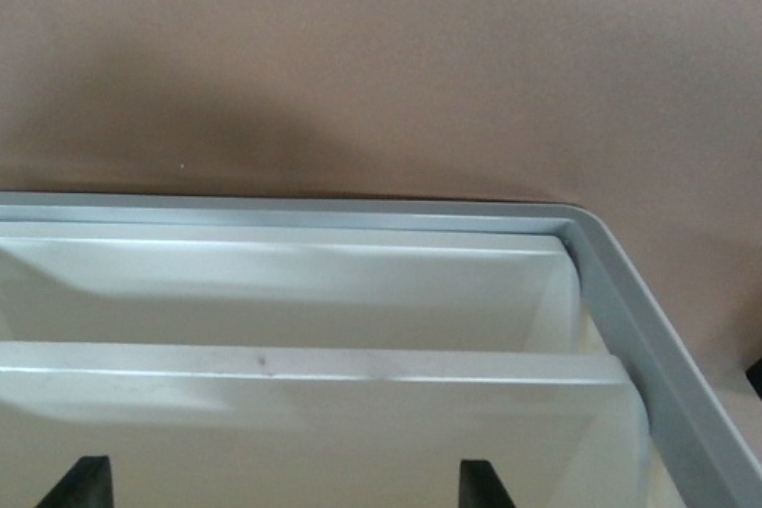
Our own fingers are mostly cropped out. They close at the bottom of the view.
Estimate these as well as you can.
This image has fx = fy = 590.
Work out whether, in its camera frame, the gripper shifts up or down to point straight at the white drawer ledge @ 242,362. up
Does the white drawer ledge @ 242,362 appear on the left or right relative to the tool tip? left
Along the tool's pointing axis, how far past the tip is the white drawer ledge @ 242,362? Report lengths in inches. Number only. 1.1
